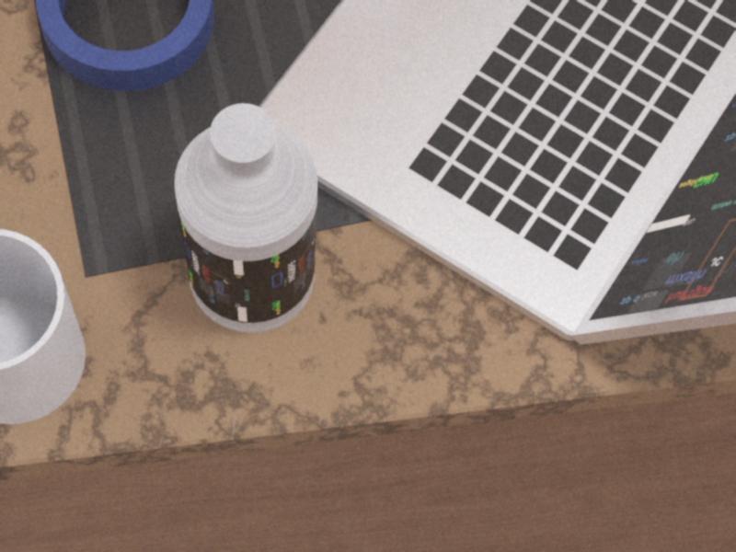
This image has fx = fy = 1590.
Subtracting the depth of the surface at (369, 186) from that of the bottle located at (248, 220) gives -142mm.
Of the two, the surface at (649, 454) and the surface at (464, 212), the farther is the surface at (649, 454).
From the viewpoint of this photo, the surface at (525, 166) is 903mm away.
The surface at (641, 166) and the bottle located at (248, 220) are 264mm apart.
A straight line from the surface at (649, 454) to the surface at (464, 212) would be 806mm long.
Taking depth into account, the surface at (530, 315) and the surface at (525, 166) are 88mm apart.
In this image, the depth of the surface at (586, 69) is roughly 928mm.
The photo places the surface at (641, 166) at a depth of 906mm.
